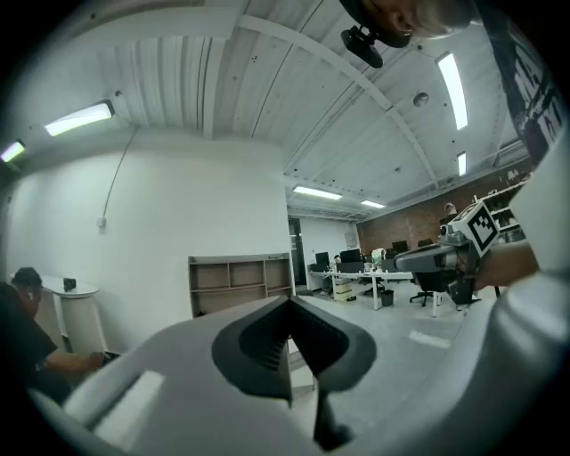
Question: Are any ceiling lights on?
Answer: Yes, several are lit.

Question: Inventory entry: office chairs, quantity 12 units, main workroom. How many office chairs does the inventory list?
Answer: 12 units

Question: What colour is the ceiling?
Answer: The ceiling is white.

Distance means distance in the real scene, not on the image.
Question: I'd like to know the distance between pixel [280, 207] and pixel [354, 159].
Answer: 5.9 ft

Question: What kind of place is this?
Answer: It is an indoor office or workshop space with desks and chairs.

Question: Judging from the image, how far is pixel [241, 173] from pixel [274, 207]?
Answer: 1.7 ft

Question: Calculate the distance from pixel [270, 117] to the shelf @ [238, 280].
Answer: 6.1 ft

